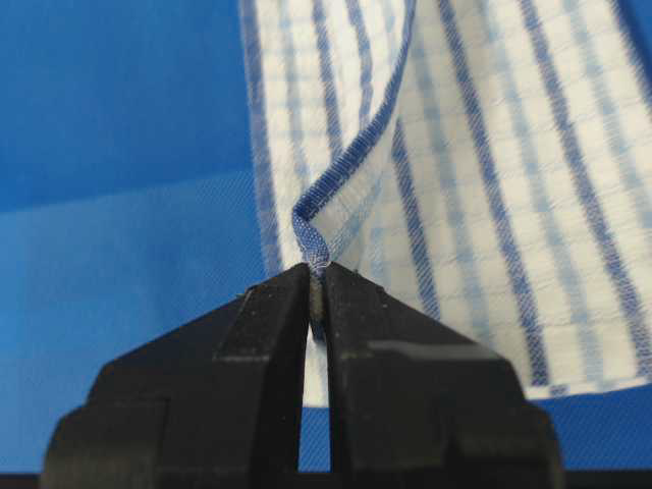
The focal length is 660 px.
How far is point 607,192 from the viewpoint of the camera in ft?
0.654

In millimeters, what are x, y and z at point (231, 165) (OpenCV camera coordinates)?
(-31, -31, 229)

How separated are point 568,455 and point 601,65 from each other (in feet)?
0.398

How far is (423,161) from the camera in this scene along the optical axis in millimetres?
215

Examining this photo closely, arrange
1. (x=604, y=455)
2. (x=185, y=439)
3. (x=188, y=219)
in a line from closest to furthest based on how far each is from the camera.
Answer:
(x=185, y=439) < (x=604, y=455) < (x=188, y=219)

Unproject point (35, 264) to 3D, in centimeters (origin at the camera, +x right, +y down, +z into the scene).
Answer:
(-10.0, 0.4, 23.1)

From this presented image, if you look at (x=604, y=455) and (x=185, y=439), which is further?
(x=604, y=455)

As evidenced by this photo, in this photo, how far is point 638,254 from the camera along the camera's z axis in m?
0.191

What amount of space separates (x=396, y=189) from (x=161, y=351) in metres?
0.137

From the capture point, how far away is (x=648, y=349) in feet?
0.601

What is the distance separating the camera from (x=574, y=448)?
180 millimetres

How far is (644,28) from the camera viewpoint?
211mm

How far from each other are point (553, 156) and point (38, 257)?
0.579ft

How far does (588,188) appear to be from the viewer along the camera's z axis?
0.201 meters

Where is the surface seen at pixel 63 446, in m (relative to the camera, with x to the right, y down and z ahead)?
(-0.027, 0.020, 0.068)

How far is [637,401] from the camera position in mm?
181

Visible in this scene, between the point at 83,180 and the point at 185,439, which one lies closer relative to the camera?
the point at 185,439

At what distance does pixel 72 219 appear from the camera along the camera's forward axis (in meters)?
0.235

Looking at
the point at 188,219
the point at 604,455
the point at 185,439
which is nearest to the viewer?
the point at 185,439

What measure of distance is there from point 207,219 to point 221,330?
0.427 feet

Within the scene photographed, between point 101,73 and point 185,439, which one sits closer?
point 185,439

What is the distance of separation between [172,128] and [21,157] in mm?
59

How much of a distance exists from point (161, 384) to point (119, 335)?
147mm
